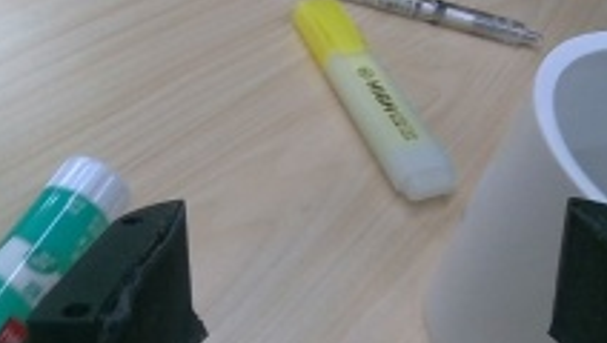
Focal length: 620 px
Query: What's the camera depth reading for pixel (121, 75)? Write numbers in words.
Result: Two hundred seventy-two millimetres.
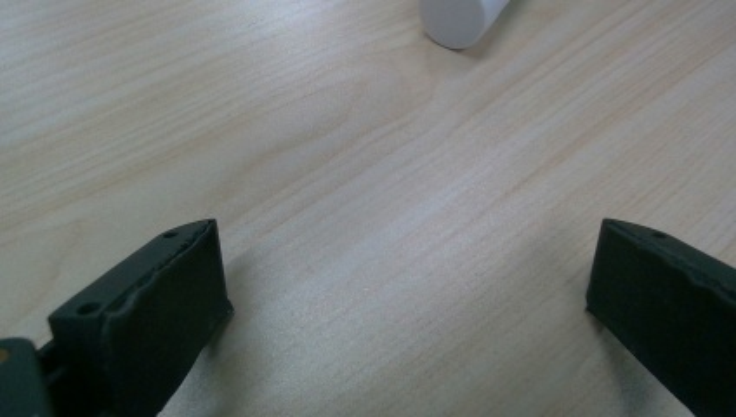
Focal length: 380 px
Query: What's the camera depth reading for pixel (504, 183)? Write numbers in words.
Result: One hundred sixteen millimetres.
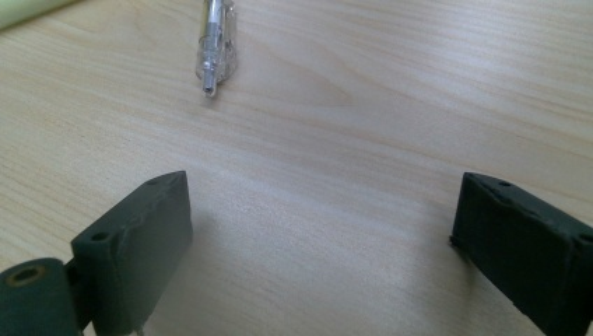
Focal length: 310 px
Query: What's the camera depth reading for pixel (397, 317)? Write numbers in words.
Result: Ninety-one millimetres.
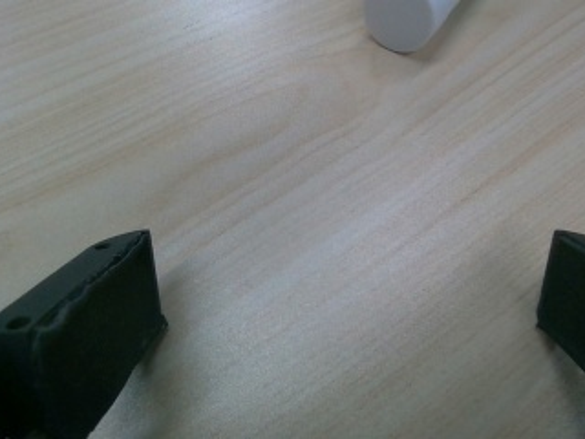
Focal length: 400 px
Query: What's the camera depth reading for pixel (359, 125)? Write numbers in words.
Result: One hundred twenty-seven millimetres.
